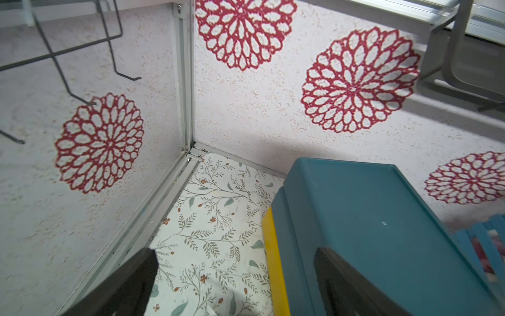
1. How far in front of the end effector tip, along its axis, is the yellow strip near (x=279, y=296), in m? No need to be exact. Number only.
0.10
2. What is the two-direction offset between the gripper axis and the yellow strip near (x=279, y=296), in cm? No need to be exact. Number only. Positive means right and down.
+7, +24
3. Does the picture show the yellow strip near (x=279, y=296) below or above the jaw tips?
below
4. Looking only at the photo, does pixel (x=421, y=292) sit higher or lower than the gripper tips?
lower
